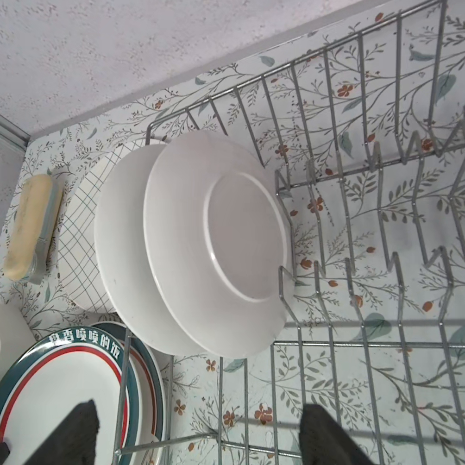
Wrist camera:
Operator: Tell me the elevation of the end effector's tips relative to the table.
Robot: around 21.9 centimeters
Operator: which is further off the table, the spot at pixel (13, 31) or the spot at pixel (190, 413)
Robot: the spot at pixel (13, 31)
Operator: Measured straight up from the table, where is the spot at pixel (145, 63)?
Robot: around 2.0 centimeters
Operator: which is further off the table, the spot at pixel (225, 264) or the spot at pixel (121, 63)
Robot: the spot at pixel (225, 264)
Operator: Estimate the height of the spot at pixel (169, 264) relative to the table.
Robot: around 15.3 centimeters
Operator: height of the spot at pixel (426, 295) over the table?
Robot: around 0.0 centimeters
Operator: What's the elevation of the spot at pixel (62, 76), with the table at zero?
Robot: around 6.3 centimeters
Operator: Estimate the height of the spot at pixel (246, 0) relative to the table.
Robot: around 3.8 centimeters
